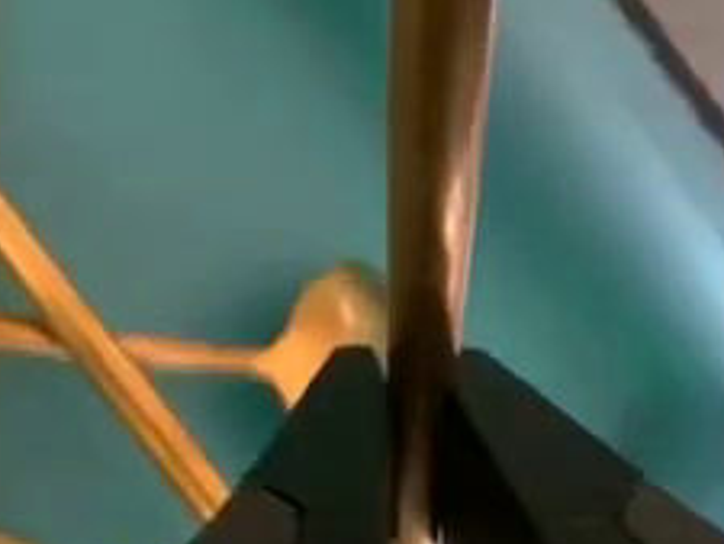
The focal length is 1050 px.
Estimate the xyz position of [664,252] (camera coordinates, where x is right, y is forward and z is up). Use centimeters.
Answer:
(7.0, 24.6, 0.5)

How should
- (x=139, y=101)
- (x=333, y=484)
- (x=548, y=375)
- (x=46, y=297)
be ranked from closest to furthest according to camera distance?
(x=333, y=484), (x=46, y=297), (x=139, y=101), (x=548, y=375)

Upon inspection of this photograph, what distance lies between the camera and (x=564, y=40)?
0.23 m

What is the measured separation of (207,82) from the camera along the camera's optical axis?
0.22m

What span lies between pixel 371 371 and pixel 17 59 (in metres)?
0.12

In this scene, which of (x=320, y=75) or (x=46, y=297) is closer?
(x=46, y=297)

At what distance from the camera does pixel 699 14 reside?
1.89 meters

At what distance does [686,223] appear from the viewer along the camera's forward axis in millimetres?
243

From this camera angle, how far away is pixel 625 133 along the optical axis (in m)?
0.24

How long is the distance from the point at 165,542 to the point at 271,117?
9.1 cm

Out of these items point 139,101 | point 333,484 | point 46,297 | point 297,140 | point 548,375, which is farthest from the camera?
point 548,375

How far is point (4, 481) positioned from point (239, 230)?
0.07 metres

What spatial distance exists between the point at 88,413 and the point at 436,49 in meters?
0.13

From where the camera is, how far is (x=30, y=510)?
178mm

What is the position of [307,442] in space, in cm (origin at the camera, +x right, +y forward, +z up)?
(-0.4, 8.1, -1.3)

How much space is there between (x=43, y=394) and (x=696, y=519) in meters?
0.14

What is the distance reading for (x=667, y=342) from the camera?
0.26 meters

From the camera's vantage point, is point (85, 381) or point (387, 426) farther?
point (85, 381)

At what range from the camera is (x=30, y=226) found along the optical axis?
0.619 ft

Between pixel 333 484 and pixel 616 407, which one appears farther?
pixel 616 407

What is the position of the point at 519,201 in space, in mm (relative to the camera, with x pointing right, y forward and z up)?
(37, 249, 17)

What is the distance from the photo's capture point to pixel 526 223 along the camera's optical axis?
0.25 meters

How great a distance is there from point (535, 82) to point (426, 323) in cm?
15.2
